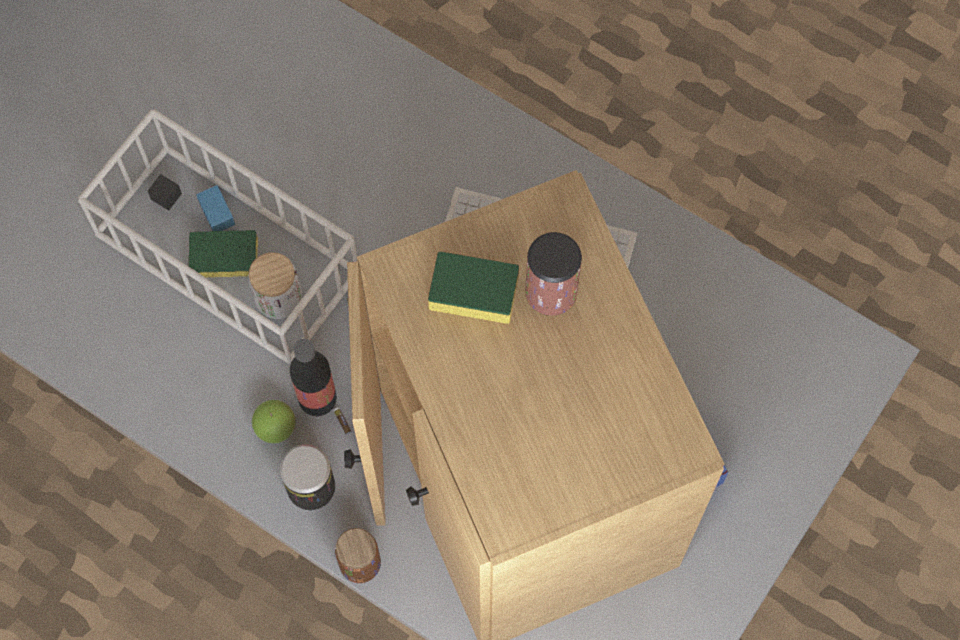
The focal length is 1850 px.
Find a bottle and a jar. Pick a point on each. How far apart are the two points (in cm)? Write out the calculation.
Bottle: pixel (312, 379), depth ≈ 270.7 cm
Jar: pixel (274, 285), depth ≈ 281.2 cm
Offset across the image ≈ 15.5 cm
Depth offset = 281.2 - 270.7 = 10.5 cm
Distance = √(offset across the image² + depth offset²) = √(15.5² + 10.5²) = 18.7 cm
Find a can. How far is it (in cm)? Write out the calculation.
Pixel: (307, 477)
Opposite edges: (284, 485), (331, 469)
Span in pixels = √((331 - 284)² + (485 - 469)²) = 50 px
True span ≈ 7.3 cm
Depth = focal length · true span / span in pixels = 1850 · 7.3 / 50 = 270.1 cm
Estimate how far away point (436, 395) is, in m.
2.293
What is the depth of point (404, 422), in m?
2.838
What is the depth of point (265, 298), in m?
2.824
